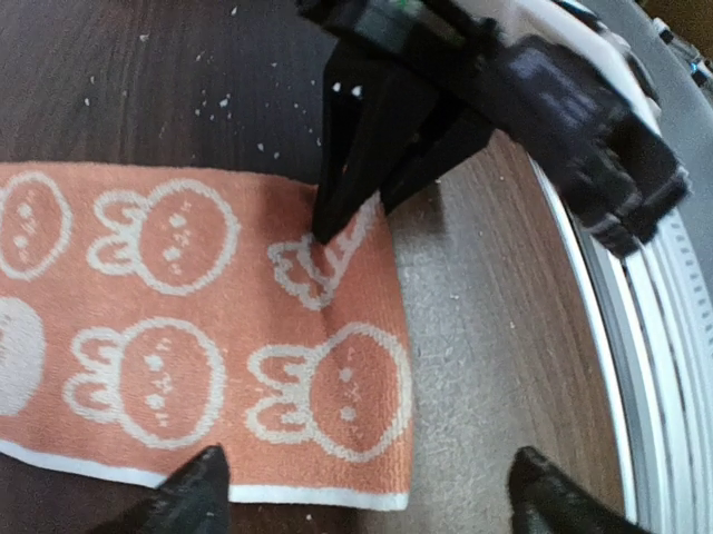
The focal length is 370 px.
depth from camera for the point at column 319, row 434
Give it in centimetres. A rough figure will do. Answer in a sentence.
The estimated depth of the point at column 319, row 434 from the camera is 13 centimetres.

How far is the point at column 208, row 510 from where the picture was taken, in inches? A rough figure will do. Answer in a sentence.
Measured from the camera, the point at column 208, row 510 is 3 inches away.

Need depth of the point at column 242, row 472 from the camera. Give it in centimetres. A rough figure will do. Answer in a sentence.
Measured from the camera, the point at column 242, row 472 is 12 centimetres away.

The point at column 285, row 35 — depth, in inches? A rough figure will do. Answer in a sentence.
The point at column 285, row 35 has a depth from the camera of 8 inches.

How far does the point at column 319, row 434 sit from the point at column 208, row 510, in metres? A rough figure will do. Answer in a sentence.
The distance from the point at column 208, row 510 to the point at column 319, row 434 is 0.05 metres.

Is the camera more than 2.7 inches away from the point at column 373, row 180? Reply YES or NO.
YES

